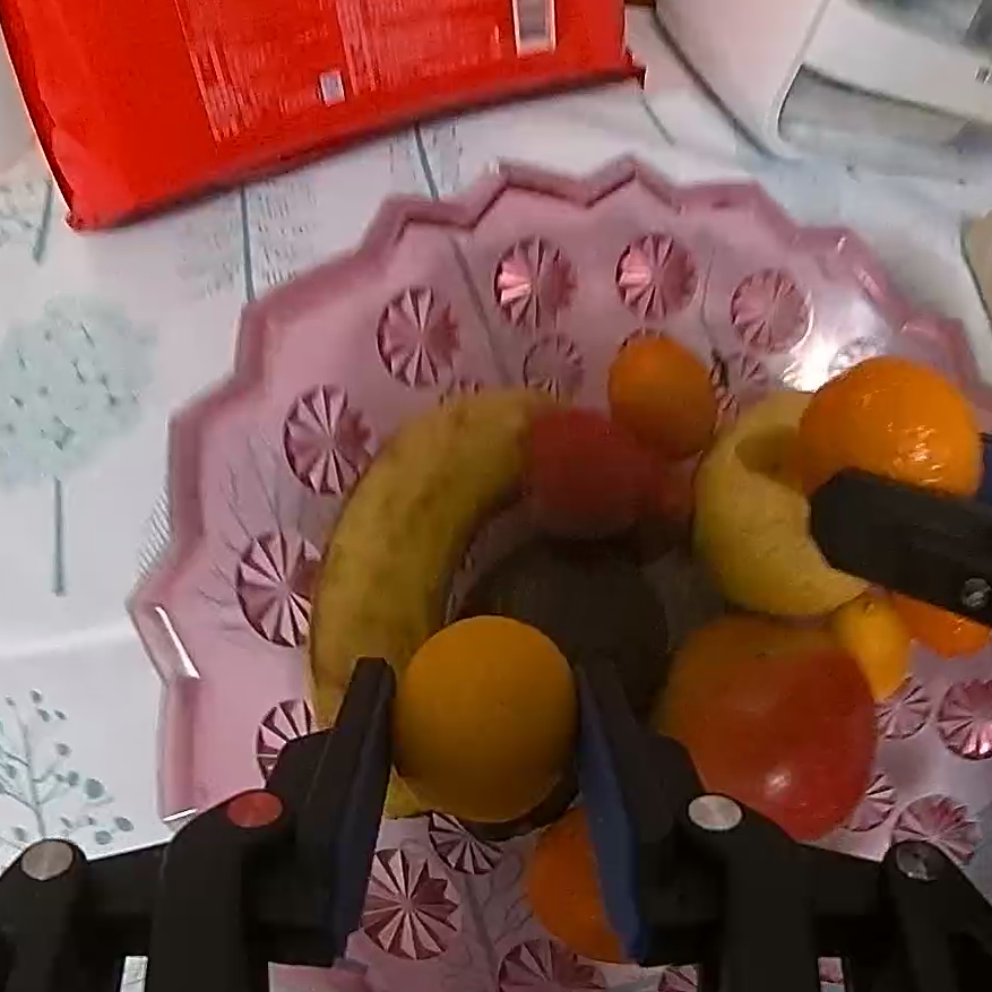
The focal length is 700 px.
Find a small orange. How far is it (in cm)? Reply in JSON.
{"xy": [894, 420], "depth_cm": 10.8}
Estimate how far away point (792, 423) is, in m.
0.188
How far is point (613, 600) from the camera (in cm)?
16.7
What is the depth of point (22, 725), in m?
0.187
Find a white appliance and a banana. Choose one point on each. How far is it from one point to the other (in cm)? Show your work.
White appliance: at (874, 1), depth ~ 20.9 cm
Banana: at (454, 460), depth ~ 17.5 cm
Offset across the image ~ 28.1 cm
Depth offset = 20.9 - 17.5 = 3.4 cm
Distance = sqrt(offset across the image**2 + depth offset**2) = sqrt(28.1**2 + 3.4**2) = 28.3 cm
